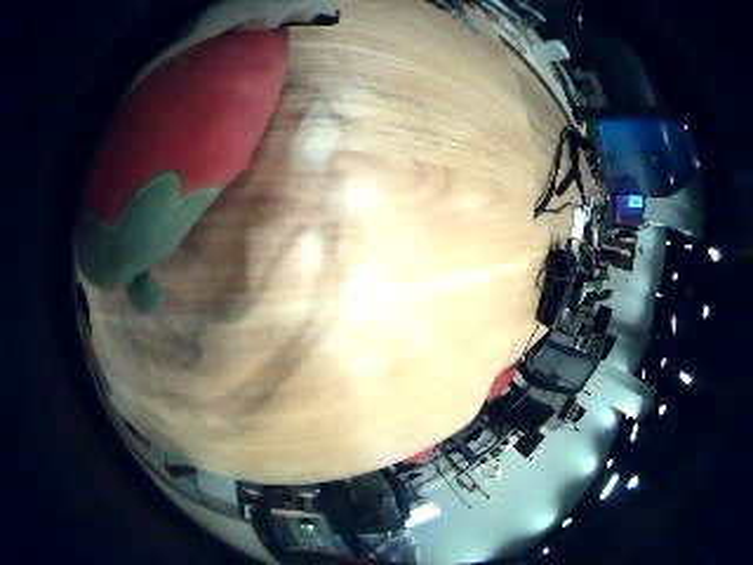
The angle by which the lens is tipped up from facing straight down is 27 deg.
